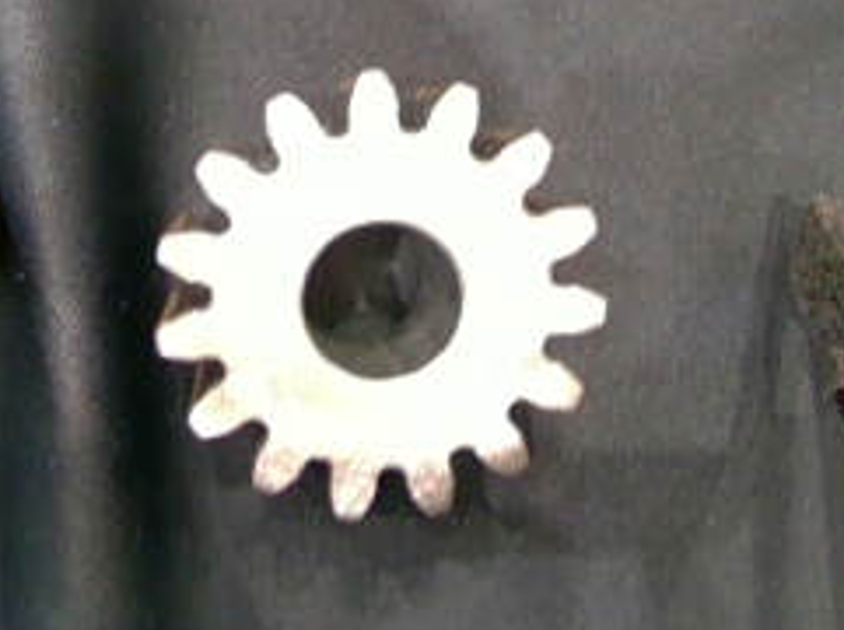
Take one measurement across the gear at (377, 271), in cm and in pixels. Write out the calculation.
True size ≈ 3.7 cm
Endpoints: (361, 75), (393, 466)
Size in pixels = √((393 − 361)² + (466 − 75)²) = 392 px
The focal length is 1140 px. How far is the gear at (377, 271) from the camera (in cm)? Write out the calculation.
Depth = focal length × true size / size in pixels = 1140 × 3.7 / 392 = 10.8 cm
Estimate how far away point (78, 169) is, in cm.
12.7
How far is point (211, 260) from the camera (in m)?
0.103
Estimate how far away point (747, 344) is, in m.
0.134
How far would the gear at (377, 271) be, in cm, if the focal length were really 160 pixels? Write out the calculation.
Depth = focal length × true size / size in pixels = 160 × 3.7 / 392 = 1.5 cm
